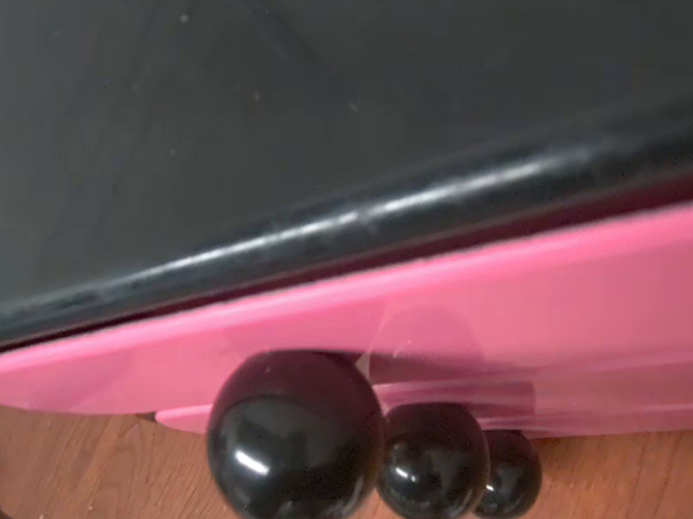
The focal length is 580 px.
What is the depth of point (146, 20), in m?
0.088
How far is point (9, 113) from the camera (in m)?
0.101
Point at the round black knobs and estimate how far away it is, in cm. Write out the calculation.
Position in the image: (294, 441)
Edge pixels: (207, 444), (383, 444)
Size in pixels = 383 − 207 = 176 px
True size ≈ 2.6 cm
Depth = focal length × true size / size in pixels = 580 × 2.6 / 176 = 8.6 cm
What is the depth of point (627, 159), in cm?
5.1
